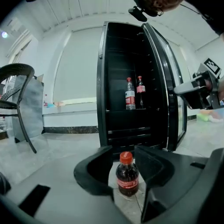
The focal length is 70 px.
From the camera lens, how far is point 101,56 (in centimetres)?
29.3

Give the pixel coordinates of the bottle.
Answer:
(127,177)

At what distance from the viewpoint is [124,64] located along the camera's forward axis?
61.5cm

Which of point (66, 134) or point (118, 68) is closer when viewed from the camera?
point (118, 68)

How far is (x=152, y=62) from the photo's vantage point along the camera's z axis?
337 millimetres

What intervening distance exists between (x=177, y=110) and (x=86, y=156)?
59.4cm

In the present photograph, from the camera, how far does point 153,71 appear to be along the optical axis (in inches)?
13.80

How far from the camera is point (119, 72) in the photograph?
24.25 inches

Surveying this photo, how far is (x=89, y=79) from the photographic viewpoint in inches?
42.91

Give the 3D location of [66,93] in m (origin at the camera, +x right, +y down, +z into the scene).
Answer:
(-0.839, -0.327, 1.101)

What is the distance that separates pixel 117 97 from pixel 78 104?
22.35 inches

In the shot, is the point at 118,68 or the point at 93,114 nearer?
the point at 118,68

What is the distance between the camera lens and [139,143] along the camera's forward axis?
1.156ft

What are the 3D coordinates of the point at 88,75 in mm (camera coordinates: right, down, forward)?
(-444, -659, 1089)

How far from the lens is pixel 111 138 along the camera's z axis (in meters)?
0.346

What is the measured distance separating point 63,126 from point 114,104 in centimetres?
86.6

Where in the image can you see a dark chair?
(9, 96)

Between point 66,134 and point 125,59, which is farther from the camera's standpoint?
point 66,134

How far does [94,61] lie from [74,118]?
42.62 inches
